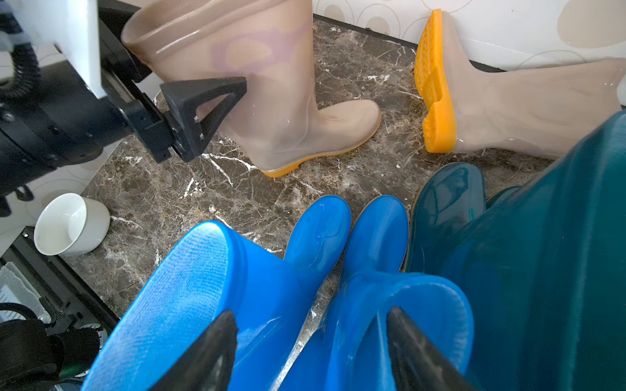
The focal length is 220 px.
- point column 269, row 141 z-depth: 303 mm
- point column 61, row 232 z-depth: 432 mm
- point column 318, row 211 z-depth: 343 mm
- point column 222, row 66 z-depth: 204 mm
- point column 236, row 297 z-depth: 111 mm
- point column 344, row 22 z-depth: 535 mm
